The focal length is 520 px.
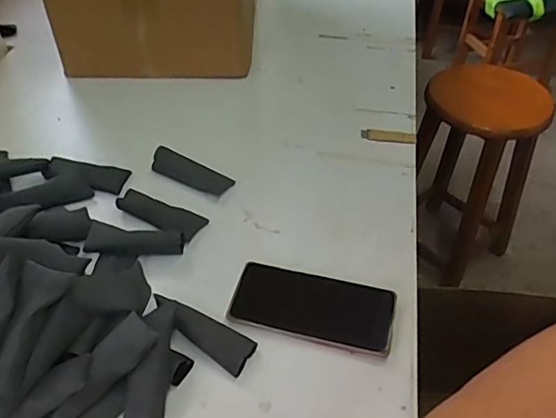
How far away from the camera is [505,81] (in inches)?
46.03

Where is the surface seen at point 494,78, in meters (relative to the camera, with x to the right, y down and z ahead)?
(0.484, -0.292, 1.169)

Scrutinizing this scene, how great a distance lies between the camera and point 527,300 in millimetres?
960

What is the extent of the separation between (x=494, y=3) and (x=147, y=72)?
53.04 inches

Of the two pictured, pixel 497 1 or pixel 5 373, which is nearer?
pixel 5 373

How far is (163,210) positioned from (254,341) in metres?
0.20

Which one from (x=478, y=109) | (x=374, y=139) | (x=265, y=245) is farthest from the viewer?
(x=478, y=109)

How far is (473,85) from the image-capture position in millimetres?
1164

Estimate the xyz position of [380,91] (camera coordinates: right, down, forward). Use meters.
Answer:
(0.171, -0.195, 0.868)

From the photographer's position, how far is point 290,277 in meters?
0.56

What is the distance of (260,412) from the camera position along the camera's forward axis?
0.46 meters

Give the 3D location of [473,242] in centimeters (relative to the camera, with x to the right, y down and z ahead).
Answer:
(57.7, 9.9, 154.0)

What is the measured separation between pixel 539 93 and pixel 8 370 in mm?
1160

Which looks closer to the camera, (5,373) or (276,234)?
(5,373)

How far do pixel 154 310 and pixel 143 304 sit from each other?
0.01 metres

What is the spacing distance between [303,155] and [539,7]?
4.755 ft

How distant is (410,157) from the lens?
725 mm

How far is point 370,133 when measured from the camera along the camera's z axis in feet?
2.46

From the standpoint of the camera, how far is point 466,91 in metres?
1.17

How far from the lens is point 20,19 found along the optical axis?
1.00 meters

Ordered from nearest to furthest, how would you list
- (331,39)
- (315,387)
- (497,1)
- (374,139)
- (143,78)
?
(315,387) → (374,139) → (143,78) → (331,39) → (497,1)

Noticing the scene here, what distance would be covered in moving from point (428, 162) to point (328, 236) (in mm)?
933
